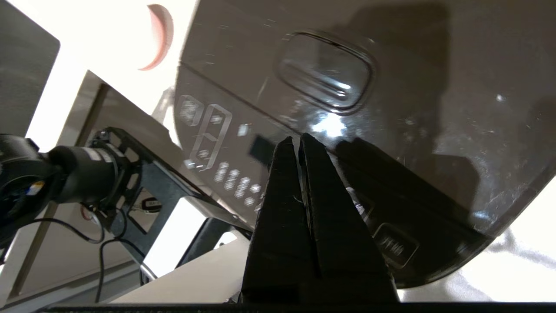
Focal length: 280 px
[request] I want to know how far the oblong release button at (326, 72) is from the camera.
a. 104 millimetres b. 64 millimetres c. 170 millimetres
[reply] c. 170 millimetres
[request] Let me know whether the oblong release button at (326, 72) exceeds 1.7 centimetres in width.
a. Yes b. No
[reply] a. Yes
